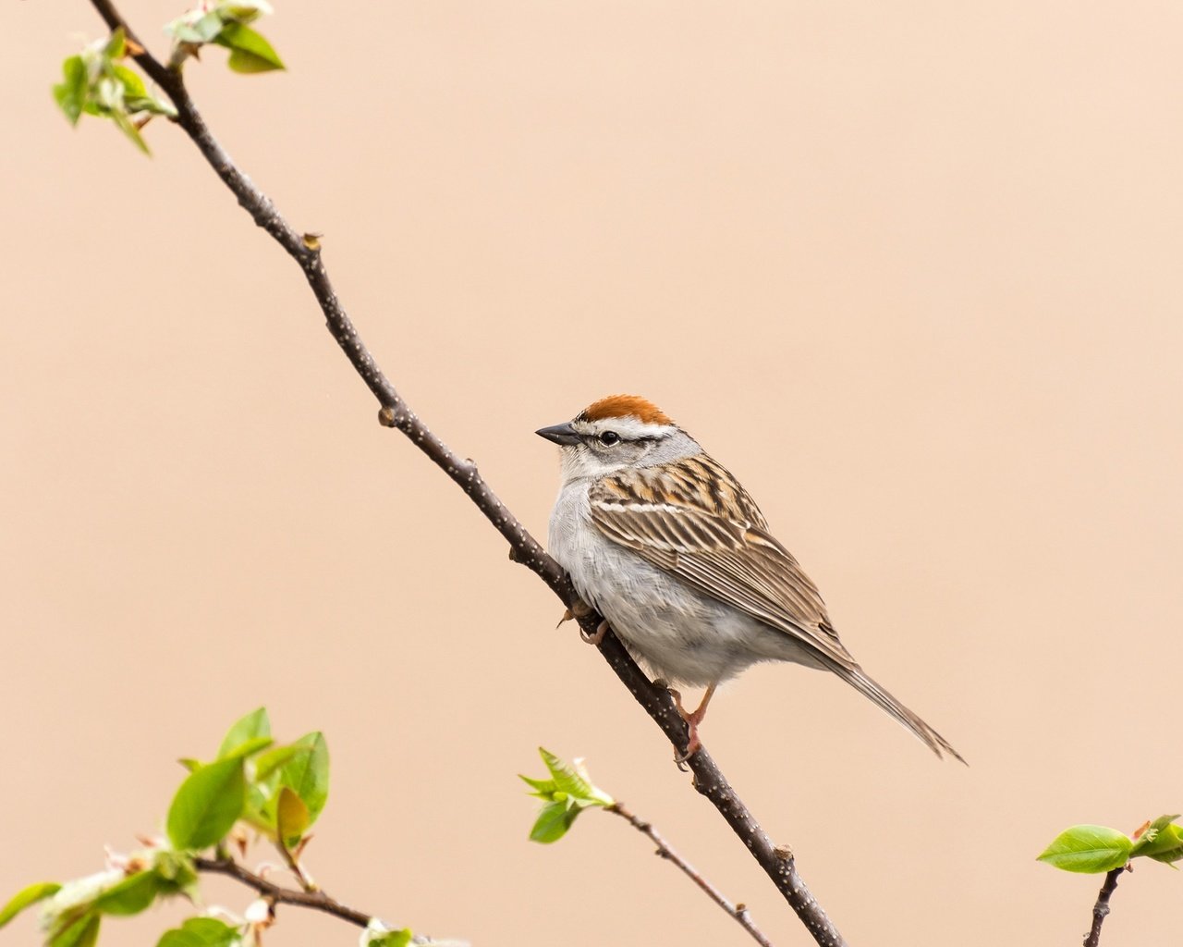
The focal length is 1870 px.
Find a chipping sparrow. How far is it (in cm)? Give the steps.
Location: (688, 561)
Opposite edges: (553, 426), (961, 756)
Size in pixels = √((961 − 553)² + (756 − 426)²) = 525 px
True size ≈ 12.5 cm
Distance = focal length × true size / size in pixels = 1870 × 12.5 / 525 = 44.5 cm
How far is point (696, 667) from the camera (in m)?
0.432
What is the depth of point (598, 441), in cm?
47.9
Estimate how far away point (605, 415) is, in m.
0.477
